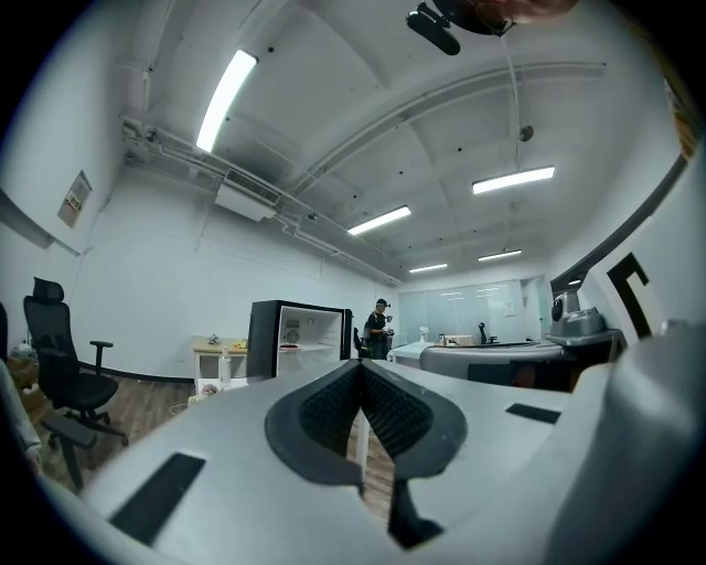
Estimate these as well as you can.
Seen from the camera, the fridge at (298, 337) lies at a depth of 2.9 feet.
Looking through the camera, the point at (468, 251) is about 16.2 feet away.
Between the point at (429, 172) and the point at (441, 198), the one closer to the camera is the point at (429, 172).
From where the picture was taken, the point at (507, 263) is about 13.5 feet away.
